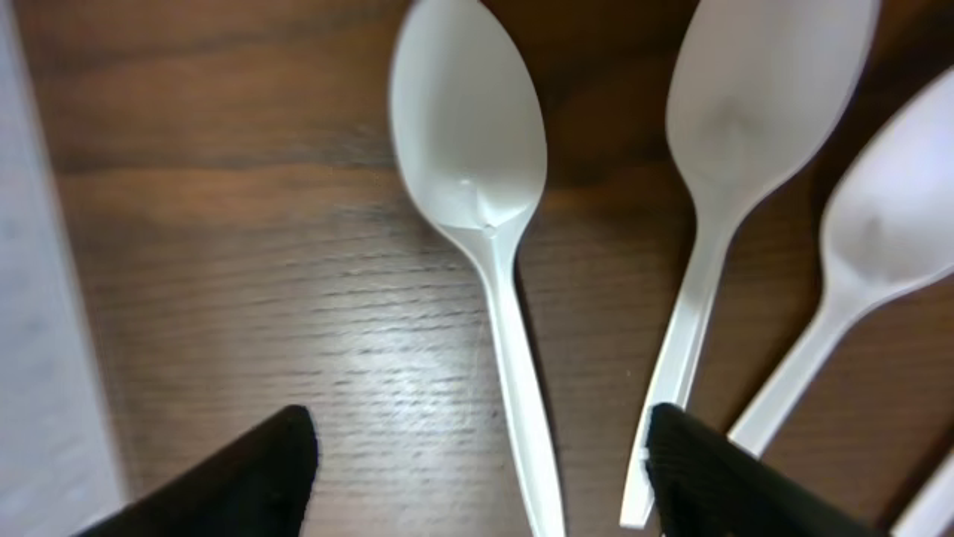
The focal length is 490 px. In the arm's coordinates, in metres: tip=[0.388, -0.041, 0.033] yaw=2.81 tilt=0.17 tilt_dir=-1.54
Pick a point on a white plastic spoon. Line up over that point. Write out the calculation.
White plastic spoon: at (889, 214)
Where the gripper would land: (483, 344)
Error right in the picture ≈ 0.100 m
Error up in the picture ≈ 0.040 m
Picture right, in the arm's axes = (cos(yaw), sin(yaw)) = (cos(2.81), sin(2.81)) = (-0.946, 0.326)
Picture up, in the arm's axes = (-sin(yaw), cos(yaw)) = (-0.326, -0.946)
Move = error right × picture right + error up × picture up = 0.100 × (-0.946, 0.326) + 0.040 × (-0.326, -0.946) = (-0.108, -0.005) m
Goal = tip + move = (0.388, -0.041) + (-0.108, -0.005) = (0.280, -0.046) m
Length of the move = √((-0.108)² + (-0.005)²) = 0.108 m
Already lined up (within 0.02 m)? 0.108 ≥ 0.02, so no
